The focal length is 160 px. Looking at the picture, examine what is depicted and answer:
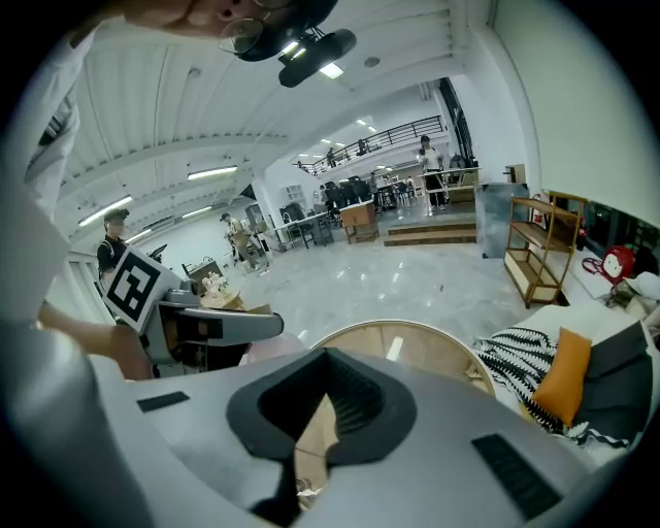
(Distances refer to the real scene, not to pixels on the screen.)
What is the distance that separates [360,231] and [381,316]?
7.926 ft

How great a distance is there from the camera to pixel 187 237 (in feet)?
13.291

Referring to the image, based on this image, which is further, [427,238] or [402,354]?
[427,238]

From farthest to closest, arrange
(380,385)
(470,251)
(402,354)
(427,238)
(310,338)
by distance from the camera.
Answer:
(427,238) → (470,251) → (310,338) → (402,354) → (380,385)

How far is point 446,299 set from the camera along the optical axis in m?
1.068

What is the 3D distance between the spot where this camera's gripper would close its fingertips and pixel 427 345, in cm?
52.4

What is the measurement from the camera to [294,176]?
4351 mm

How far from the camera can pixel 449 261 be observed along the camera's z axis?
1505 mm

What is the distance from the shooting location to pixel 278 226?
4.417 m

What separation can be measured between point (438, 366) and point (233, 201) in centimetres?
640.7

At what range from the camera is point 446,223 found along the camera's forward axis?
2.096m

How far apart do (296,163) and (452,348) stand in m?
5.516

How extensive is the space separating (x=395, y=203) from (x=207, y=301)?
4.941m

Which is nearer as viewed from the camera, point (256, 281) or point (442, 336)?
point (442, 336)

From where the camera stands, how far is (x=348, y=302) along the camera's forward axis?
4.819 ft

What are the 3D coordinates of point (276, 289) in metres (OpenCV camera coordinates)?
(-0.787, 0.274, 2.258)

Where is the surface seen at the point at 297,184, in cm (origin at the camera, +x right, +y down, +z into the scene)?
(-99.3, -268.5, 441.9)

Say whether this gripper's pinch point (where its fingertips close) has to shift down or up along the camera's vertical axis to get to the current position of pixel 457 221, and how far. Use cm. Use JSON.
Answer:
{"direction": "up", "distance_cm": 83.8}

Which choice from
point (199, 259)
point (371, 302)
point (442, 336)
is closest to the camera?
point (442, 336)

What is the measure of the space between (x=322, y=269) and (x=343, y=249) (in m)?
0.854

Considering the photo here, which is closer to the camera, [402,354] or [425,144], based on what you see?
[402,354]

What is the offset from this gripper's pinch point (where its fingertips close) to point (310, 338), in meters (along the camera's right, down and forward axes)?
(-0.142, 0.485, 1.074)

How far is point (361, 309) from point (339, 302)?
0.858ft

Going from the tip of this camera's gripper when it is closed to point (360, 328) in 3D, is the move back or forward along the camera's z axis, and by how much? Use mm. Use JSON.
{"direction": "forward", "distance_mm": 465}

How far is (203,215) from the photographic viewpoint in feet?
14.044

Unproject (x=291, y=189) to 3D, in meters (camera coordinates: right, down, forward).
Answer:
(-1.172, -2.500, 4.394)

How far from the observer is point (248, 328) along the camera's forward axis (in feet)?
0.471
